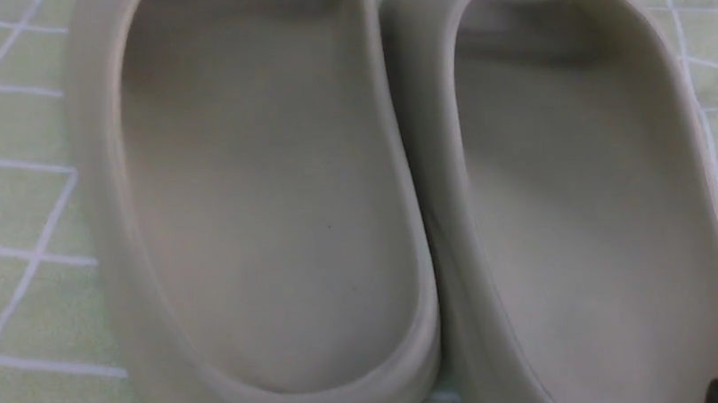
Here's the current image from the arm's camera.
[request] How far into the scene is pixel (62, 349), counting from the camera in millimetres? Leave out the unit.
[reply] 236
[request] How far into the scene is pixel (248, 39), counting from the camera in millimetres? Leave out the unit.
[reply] 309
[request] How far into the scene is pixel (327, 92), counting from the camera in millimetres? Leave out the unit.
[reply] 287
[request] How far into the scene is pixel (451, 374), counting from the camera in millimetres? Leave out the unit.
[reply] 234
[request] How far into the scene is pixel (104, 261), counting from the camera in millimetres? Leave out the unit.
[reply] 239
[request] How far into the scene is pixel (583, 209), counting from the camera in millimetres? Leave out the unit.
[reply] 266
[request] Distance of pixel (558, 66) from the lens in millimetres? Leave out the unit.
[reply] 315
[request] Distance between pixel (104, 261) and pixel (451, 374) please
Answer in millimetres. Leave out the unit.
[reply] 105
